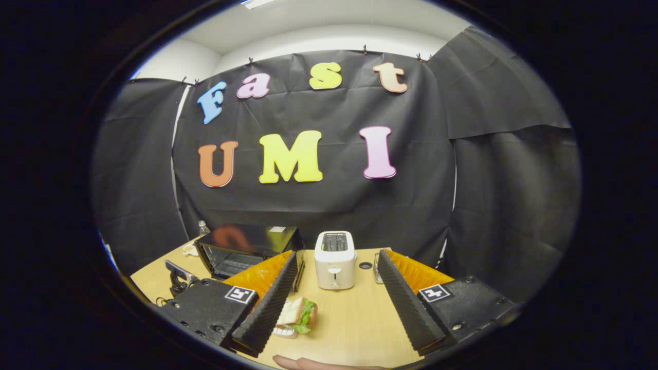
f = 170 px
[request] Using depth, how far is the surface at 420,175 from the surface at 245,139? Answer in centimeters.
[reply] About 102.2 cm
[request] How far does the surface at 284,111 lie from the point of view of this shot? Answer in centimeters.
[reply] About 83.6 cm
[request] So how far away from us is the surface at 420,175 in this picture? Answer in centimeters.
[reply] About 79.2 cm
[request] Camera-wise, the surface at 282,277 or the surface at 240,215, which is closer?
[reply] The surface at 282,277
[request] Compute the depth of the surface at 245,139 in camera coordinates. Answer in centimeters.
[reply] About 85.1 cm
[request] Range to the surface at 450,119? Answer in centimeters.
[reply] About 68.4 cm
